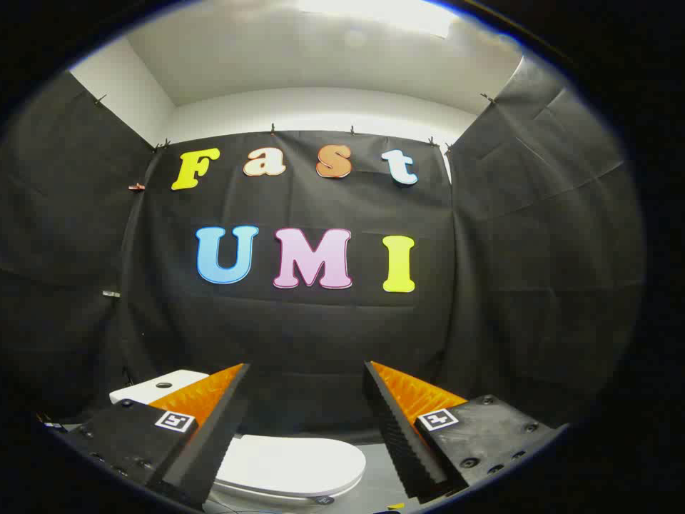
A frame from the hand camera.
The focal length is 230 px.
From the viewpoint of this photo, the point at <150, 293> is 90cm away.
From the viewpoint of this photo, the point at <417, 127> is 152cm away.
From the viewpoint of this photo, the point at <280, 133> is 135cm away.
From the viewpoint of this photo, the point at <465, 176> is 119cm away.
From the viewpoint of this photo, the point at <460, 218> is 119cm away.
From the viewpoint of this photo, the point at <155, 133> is 129cm away.
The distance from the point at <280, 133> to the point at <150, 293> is 140cm.
